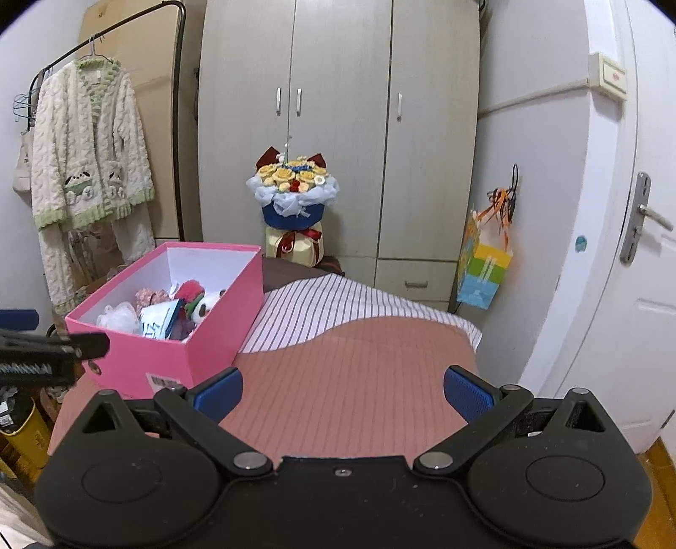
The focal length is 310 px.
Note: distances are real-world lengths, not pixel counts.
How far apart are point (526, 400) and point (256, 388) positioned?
0.36 metres

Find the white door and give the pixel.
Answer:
(634, 254)

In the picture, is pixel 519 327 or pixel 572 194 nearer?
pixel 572 194

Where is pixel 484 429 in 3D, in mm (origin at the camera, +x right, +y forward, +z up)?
(34, 65, -31)

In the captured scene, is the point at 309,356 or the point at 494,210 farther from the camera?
the point at 494,210

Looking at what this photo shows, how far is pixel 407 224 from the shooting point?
3.821 feet

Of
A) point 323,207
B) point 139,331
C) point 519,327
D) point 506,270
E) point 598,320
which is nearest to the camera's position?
point 139,331

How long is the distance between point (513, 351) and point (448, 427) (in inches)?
20.99

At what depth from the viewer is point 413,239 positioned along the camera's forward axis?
3.919 feet

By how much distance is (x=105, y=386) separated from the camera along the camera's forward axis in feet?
1.09

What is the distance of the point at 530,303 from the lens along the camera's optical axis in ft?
2.26

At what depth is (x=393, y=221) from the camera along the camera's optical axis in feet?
3.80

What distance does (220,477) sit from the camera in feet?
0.17

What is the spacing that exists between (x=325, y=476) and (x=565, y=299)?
73.5 centimetres

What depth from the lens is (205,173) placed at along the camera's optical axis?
1040 millimetres

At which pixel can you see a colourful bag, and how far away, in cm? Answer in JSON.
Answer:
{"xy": [486, 270], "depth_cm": 79.2}

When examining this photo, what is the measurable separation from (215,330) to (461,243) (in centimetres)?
109.6

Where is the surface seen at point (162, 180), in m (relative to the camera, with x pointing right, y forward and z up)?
(-0.772, 1.139, 0.513)

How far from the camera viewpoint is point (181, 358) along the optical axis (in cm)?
28.6
